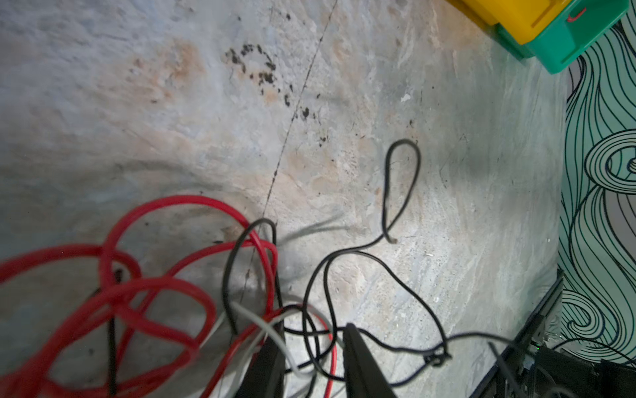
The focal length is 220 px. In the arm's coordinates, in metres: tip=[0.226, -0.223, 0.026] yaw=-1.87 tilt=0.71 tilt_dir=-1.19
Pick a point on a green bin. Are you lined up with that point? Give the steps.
Green bin: pixel (548, 50)
Going straight down, the gripper lands at: (290, 314)
Gap right in the image ≈ 0.277 m
Gap up in the image ≈ 0.189 m
Image right, in the arm's axes = (cos(yaw), sin(yaw)) = (cos(-1.87), sin(-1.87)) = (-0.295, -0.956)
Image up, in the arm's axes = (-sin(yaw), cos(yaw)) = (0.956, -0.295)
Move = gap right * image right + gap up * image up = 0.277 * (-0.295, -0.956) + 0.189 * (0.956, -0.295) = (0.099, -0.321) m
Goal = tip + move = (0.226, -0.223) + (0.099, -0.321) = (0.325, -0.544) m
Distance to move = sqrt(0.099^2 + (-0.321)^2) = 0.336 m
Lined up (within 0.02 m)? 0.336 >= 0.02, so no
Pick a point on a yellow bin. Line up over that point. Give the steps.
Yellow bin: pixel (524, 17)
Going straight down, the gripper lands at: (290, 314)
Gap right in the image ≈ 0.196 m
Gap up in the image ≈ 0.187 m
Image right, in the arm's axes = (cos(yaw), sin(yaw)) = (cos(-1.87), sin(-1.87)) = (-0.295, -0.956)
Image up, in the arm's axes = (-sin(yaw), cos(yaw)) = (0.956, -0.295)
Move = gap right * image right + gap up * image up = 0.196 * (-0.295, -0.956) + 0.187 * (0.956, -0.295) = (0.121, -0.243) m
Goal = tip + move = (0.226, -0.223) + (0.121, -0.243) = (0.347, -0.466) m
Distance to move = sqrt(0.121^2 + (-0.243)^2) = 0.271 m
Lined up to begin with (within 0.02 m)? 0.271 >= 0.02, so no
